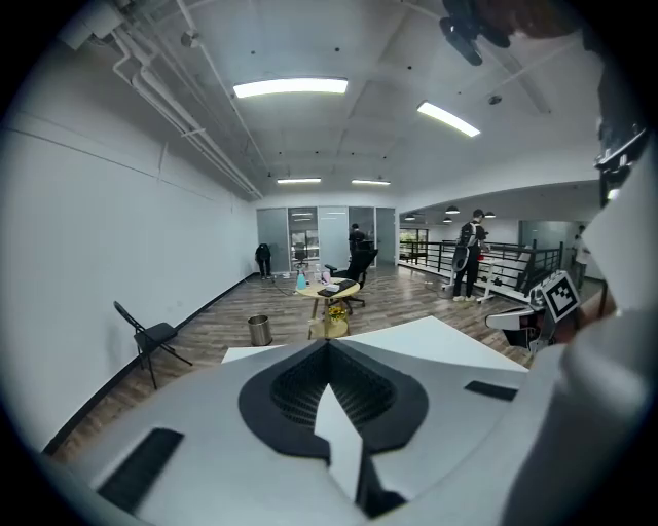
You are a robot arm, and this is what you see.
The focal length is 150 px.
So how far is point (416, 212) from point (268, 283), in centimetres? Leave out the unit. 545.0
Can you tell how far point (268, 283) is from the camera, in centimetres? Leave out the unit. 419.0
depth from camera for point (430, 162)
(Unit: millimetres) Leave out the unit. 3485
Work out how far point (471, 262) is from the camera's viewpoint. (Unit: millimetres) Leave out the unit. 2183
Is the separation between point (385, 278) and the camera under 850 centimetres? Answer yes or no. Yes
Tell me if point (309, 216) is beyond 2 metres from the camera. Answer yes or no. Yes
